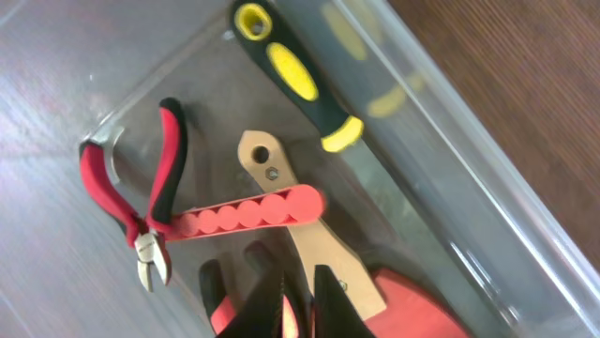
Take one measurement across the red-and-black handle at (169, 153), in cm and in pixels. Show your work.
Real size ≈ 8.4 cm
Edge pixels: (161, 232), (176, 99)
Size in the image = √((176 − 161)² + (232 − 99)²) = 134 px
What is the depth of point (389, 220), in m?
0.19
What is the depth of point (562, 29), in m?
0.18
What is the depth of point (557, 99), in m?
0.18
